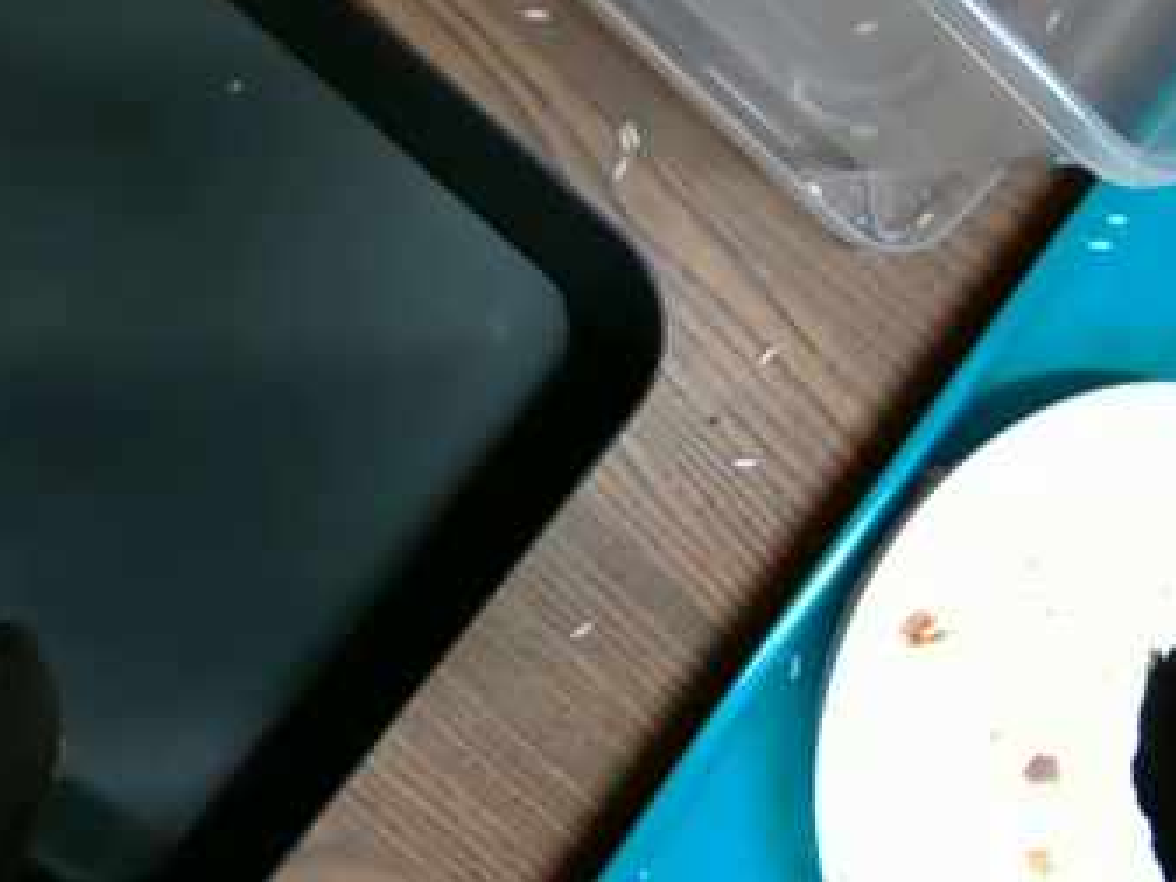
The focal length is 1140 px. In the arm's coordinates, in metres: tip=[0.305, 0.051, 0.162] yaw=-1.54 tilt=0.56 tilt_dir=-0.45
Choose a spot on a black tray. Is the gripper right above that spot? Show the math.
Black tray: at (50, 306)
Going straight down, the gripper lands at: (390, 456)
Offset right in the picture ~ -0.071 m
Offset up in the picture ~ 0.033 m
Picture right, in the arm's axes = (cos(yaw), sin(yaw)) = (cos(-1.54), sin(-1.54)) = (0.031, -1.000)
Picture up, in the arm's axes = (-sin(yaw), cos(yaw)) = (1.000, 0.031)
Move = offset right * picture right + offset up * picture up = -0.071 * (0.031, -1.000) + 0.033 * (1.000, 0.031) = (0.031, 0.072) m
New position = tip + move = (0.305, 0.051) + (0.031, 0.072) = (0.336, 0.123) m
Length of the move = sqrt(0.031**2 + 0.072**2) = 0.078 m
Lined up (within 0.02 m)? 0.078 >= 0.02, so no
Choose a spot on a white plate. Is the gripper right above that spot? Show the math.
White plate: at (1163, 523)
Going straight down, the gripper lands at: (390, 456)
Offset right in the picture ~ 0.201 m
Offset up in the picture ~ -0.021 m
Picture right, in the arm's axes = (cos(yaw), sin(yaw)) = (cos(-1.54), sin(-1.54)) = (0.031, -1.000)
Picture up, in the arm's axes = (-sin(yaw), cos(yaw)) = (1.000, 0.031)
Move = offset right * picture right + offset up * picture up = 0.201 * (0.031, -1.000) + (-0.021) * (1.000, 0.031) = (-0.015, -0.202) m
New position = tip + move = (0.305, 0.051) + (-0.015, -0.202) = (0.290, -0.151) m
Length of the move = sqrt((-0.015)**2 + (-0.202)**2) = 0.203 m
Lined up (within 0.02 m)? 0.203 >= 0.02, so no
